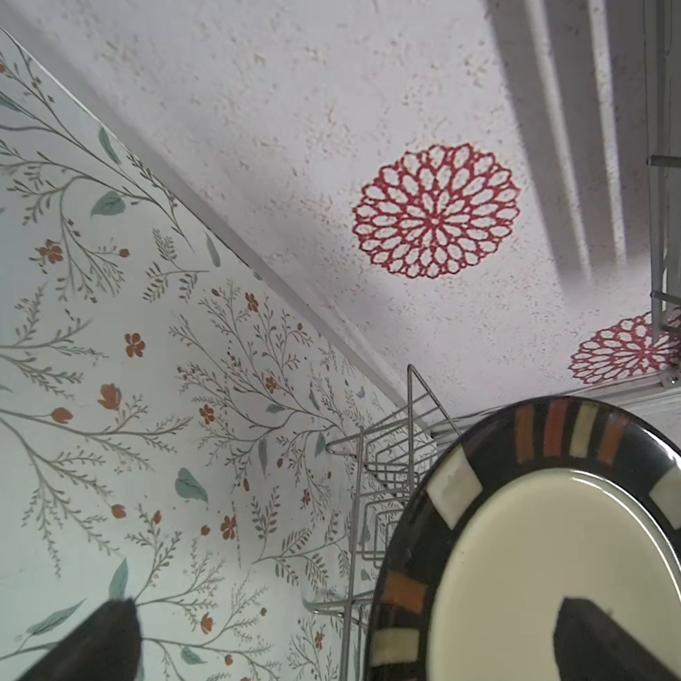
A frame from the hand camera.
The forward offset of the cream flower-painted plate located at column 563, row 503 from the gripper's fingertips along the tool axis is 11.7 cm.
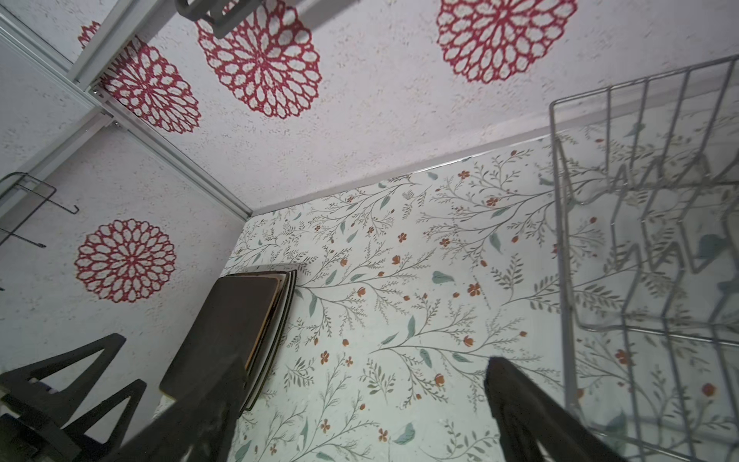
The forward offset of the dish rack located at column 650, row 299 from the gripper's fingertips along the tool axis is 12.6 cm.
